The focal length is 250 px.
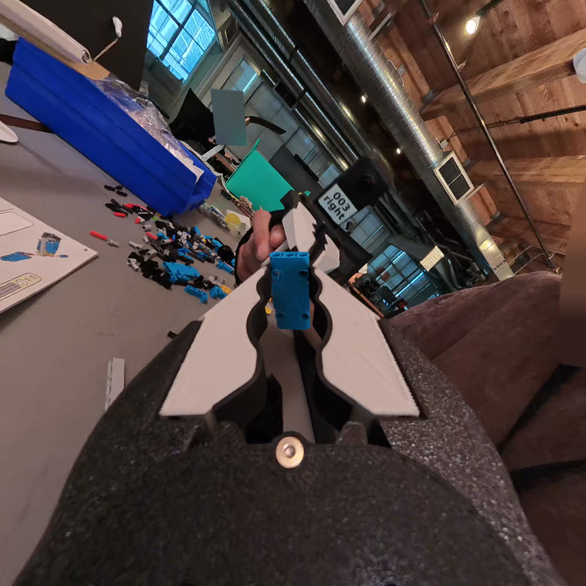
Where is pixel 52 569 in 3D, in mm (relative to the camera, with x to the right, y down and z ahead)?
(-39, 45, 40)

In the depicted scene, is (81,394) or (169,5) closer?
(81,394)

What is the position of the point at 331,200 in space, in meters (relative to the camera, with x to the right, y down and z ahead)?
(0.044, -0.107, 0.284)

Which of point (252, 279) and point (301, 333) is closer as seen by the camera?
point (252, 279)

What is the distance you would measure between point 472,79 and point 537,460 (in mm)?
4256

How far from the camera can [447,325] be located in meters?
0.394

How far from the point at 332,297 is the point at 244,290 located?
39 millimetres

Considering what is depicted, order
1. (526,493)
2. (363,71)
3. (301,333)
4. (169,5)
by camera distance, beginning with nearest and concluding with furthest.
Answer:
(526,493), (301,333), (363,71), (169,5)

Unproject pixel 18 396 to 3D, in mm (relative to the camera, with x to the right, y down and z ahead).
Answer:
(-154, 58, 138)

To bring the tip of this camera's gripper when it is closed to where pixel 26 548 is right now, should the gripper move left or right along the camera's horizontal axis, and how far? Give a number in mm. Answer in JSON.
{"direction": "left", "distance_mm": 114}

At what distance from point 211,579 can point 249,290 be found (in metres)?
0.087

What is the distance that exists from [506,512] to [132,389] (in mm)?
89

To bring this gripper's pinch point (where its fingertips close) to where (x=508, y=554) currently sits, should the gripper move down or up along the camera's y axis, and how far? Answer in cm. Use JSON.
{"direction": "down", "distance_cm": 5.6}

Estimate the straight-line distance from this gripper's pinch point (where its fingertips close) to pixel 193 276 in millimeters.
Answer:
260

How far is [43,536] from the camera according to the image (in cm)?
10.8

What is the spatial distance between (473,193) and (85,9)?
4.728 m

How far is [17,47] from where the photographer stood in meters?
0.342

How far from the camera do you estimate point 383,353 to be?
0.080m

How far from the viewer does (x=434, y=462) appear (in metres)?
0.053

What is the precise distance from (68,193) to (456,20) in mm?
4050

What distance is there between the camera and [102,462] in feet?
0.174

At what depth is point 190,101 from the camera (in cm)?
268.3

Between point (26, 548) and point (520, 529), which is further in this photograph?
point (26, 548)

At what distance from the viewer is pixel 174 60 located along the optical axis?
4985mm

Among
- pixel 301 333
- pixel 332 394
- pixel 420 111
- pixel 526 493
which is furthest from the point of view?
pixel 420 111

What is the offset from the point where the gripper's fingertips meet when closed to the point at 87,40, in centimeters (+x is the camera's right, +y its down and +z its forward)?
(-23.6, -27.6, 13.0)

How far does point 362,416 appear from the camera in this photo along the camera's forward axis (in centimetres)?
6.4
